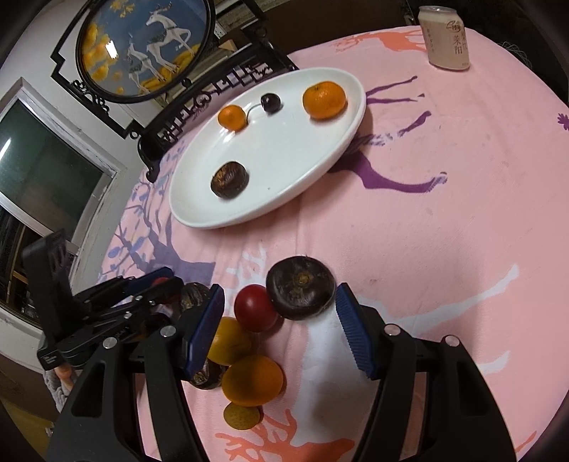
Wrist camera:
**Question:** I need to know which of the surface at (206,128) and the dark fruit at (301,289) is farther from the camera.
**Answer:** surface at (206,128)

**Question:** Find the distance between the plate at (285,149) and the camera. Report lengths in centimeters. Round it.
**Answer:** 22

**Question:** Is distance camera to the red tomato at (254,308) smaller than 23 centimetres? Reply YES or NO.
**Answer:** YES

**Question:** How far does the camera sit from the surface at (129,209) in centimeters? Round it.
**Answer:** 43

